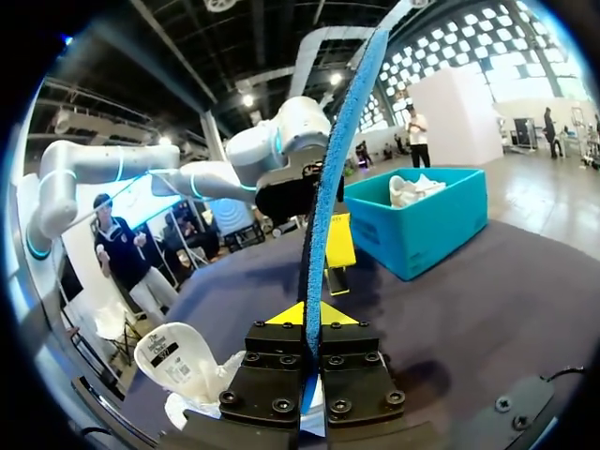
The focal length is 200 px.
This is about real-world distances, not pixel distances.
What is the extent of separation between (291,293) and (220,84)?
6457 mm

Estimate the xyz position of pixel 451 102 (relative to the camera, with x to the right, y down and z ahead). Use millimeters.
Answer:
(3567, -3301, 3345)

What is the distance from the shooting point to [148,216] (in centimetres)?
154.9

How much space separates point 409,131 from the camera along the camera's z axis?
3.209 metres

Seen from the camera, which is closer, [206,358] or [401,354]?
[206,358]

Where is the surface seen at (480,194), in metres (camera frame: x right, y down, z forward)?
(0.378, -0.081, 0.322)

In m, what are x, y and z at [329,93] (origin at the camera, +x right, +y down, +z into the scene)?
(0.627, -5.266, 6.248)

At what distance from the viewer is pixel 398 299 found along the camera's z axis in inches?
11.41

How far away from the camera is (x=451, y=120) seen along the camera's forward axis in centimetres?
364.9

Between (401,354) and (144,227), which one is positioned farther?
(144,227)

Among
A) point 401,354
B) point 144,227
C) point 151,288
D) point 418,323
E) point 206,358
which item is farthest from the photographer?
point 144,227

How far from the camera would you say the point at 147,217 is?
1.549 metres

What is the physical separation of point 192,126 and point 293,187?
7297 millimetres

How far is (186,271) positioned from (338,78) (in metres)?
7.360

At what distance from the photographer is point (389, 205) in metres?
0.669

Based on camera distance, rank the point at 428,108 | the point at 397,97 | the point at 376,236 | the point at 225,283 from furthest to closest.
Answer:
the point at 397,97
the point at 428,108
the point at 225,283
the point at 376,236

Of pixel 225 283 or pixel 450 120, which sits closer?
pixel 225 283

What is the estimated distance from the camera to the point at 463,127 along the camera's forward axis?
342.4 centimetres

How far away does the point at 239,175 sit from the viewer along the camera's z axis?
0.356 meters

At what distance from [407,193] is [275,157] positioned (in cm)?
36.8

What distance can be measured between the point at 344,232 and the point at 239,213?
3.334 m

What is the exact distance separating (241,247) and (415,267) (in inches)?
140.69

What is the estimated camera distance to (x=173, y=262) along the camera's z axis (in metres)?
2.795
